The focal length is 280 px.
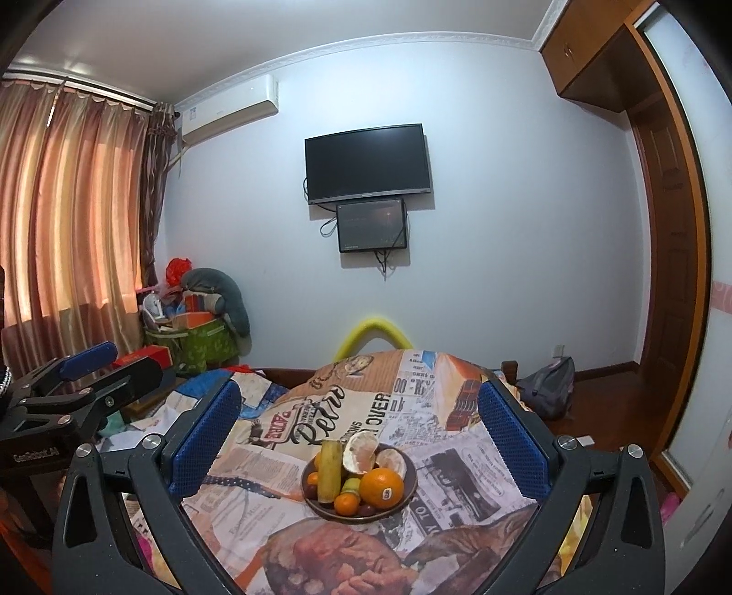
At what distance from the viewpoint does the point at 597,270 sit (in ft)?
4.547

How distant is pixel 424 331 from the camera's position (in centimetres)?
169.1

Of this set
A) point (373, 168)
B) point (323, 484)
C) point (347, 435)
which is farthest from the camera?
point (373, 168)

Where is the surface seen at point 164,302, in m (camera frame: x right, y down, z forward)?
(-1.388, -0.012, 1.690)

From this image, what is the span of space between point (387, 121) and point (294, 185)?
2.362 ft

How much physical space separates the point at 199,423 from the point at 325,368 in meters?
0.976

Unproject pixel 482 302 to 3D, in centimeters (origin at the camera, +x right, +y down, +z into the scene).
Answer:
(74.9, -1.0, 159.2)

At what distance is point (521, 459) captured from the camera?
0.077 metres

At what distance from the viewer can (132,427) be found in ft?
2.329

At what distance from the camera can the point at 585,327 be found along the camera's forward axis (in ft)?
4.843

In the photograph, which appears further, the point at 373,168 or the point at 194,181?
the point at 194,181

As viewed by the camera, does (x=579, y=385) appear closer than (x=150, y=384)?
No

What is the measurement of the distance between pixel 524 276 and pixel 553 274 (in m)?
0.220

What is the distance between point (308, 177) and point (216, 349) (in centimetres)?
123.1

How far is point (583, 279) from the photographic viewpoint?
1425 millimetres

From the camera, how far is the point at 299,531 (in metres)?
0.305

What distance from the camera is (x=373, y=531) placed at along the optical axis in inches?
11.85

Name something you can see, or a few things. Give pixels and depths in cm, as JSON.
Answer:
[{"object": "newspaper-print cloth", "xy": [284, 476], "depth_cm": 42.5}, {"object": "backpack", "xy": [549, 387], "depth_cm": 124.5}, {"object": "peeled pomelo", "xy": [363, 455], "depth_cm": 42.7}, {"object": "dark brown plate", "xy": [409, 466], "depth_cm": 43.0}]
